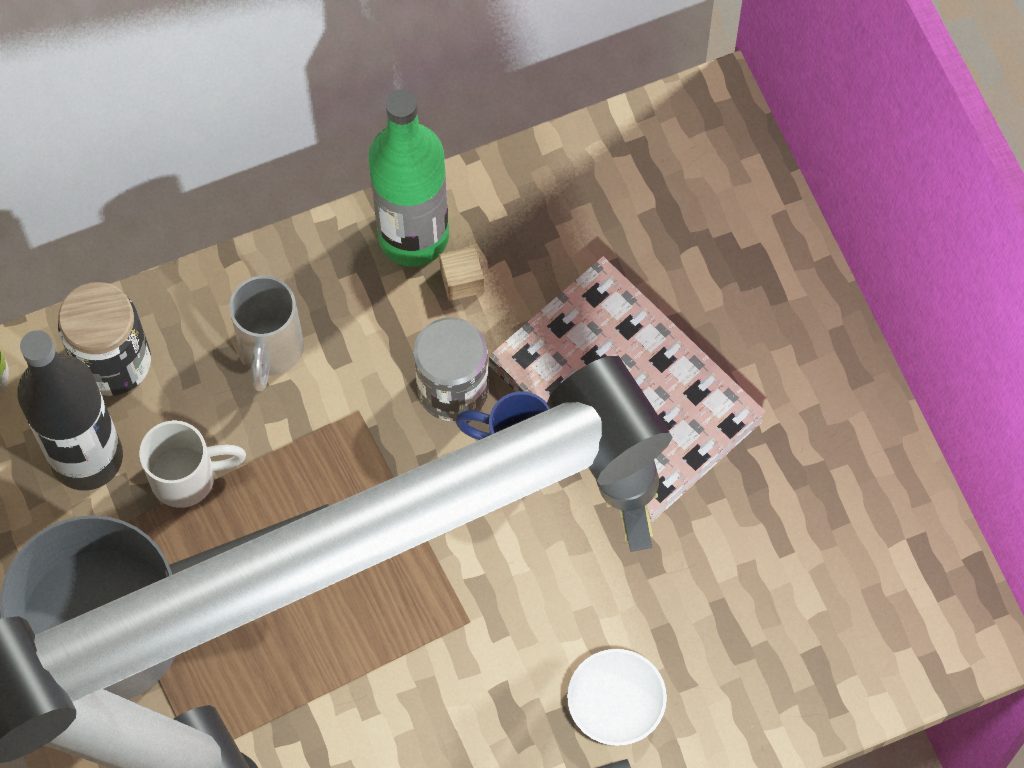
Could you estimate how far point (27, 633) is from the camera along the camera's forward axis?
6.579ft

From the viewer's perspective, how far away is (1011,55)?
3596mm

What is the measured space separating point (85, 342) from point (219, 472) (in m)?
0.199

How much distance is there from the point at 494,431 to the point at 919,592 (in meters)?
0.460

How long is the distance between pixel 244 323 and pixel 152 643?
782mm

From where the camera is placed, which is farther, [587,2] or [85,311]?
[587,2]

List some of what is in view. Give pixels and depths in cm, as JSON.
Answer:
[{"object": "can", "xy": [451, 368], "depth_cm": 266.4}]

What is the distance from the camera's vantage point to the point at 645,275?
111.01 inches

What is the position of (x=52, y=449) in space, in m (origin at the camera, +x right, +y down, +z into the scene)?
(-0.453, 0.065, 2.627)

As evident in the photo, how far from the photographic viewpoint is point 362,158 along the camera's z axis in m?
3.031

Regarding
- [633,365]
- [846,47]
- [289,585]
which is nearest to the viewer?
[289,585]

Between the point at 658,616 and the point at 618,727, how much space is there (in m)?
0.123

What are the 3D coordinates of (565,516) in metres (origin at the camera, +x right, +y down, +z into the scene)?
(0.055, 0.135, 2.722)

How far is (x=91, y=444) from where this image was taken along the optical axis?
8.638 ft

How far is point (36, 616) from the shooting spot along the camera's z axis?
8.791 feet

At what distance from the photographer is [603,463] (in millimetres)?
2246

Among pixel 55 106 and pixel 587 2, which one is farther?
pixel 587 2

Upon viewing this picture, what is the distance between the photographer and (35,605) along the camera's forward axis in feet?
8.805
